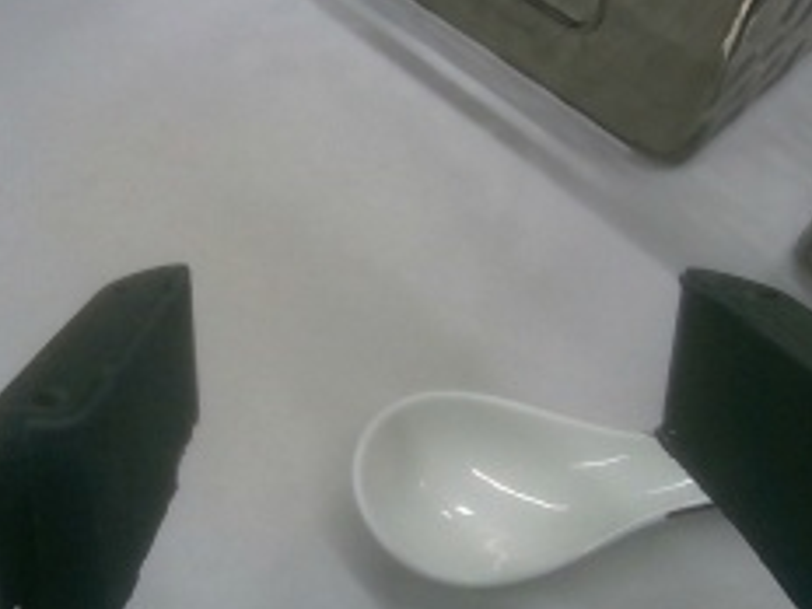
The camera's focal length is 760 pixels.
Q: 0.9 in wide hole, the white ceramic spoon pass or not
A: no
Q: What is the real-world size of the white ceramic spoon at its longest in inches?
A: 2.4 in
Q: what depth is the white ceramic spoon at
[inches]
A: 7.0 in
